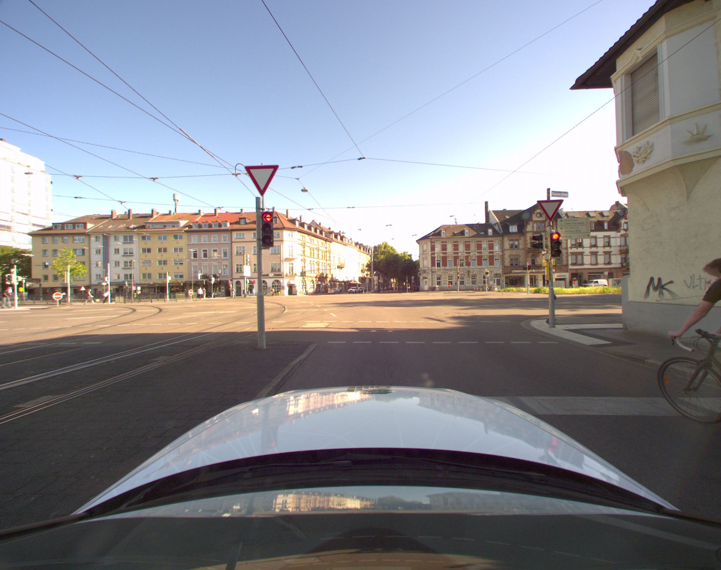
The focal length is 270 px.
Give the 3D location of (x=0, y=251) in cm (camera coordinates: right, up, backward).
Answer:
(-8833, 764, -6520)

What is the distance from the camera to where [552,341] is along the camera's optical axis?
7039mm

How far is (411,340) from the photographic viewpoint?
23.6 ft

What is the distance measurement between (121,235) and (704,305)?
80.2 meters

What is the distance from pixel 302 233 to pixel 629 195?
59.4m

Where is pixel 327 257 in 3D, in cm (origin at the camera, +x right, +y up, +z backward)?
(-1046, 692, -7419)

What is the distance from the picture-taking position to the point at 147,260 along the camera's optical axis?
58.5 meters

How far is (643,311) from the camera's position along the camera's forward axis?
7271mm

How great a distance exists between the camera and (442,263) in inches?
2264

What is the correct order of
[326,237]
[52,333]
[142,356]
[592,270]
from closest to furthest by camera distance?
[142,356], [52,333], [592,270], [326,237]

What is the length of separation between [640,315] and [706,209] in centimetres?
278

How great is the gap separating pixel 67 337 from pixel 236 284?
5404 cm

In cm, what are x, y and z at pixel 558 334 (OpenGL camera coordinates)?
(561, -147, -783)

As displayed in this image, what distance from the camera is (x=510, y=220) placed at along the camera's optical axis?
193 ft

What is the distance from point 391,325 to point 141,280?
69495 millimetres

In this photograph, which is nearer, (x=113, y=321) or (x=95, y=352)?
(x=95, y=352)

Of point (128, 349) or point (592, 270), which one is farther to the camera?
point (592, 270)

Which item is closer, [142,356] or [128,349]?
[142,356]

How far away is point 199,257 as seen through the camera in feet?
191

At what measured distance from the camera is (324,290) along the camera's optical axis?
73004 mm

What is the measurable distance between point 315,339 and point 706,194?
9434mm

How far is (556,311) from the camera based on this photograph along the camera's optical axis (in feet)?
44.4

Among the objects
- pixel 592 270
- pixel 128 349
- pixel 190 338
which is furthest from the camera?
pixel 592 270
